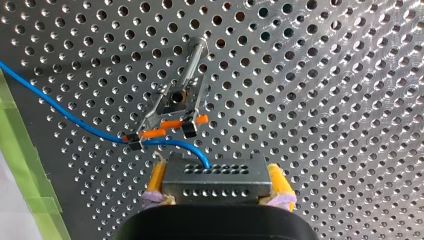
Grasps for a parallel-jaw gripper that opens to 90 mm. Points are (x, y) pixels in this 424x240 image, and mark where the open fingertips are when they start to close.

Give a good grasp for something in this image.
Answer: [[101, 112], [251, 105]]

